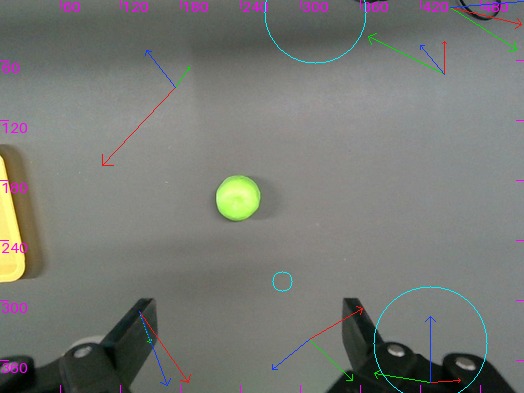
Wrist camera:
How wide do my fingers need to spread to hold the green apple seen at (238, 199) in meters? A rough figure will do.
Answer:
0.08 m.
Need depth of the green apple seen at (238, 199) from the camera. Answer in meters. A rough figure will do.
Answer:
0.52 m.
